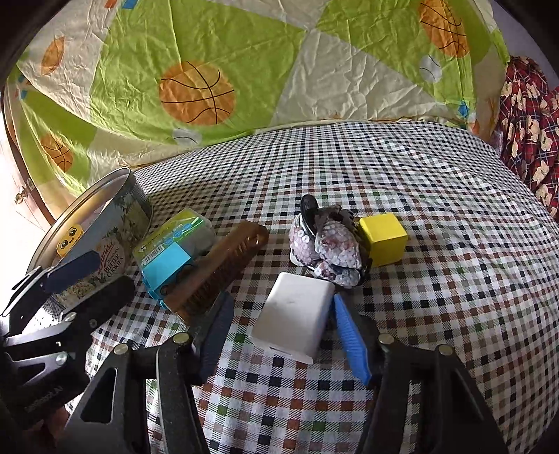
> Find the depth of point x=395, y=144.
Around 0.278 m.
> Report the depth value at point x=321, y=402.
Around 0.090 m.
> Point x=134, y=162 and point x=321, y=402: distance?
Around 0.612 m.
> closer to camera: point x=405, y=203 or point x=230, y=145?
Point x=405, y=203.
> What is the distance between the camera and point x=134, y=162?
Around 0.440 m.
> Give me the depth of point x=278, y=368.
Around 0.110 m.
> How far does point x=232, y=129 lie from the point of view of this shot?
Around 0.402 m.
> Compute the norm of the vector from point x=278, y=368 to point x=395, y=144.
Around 0.335 m.
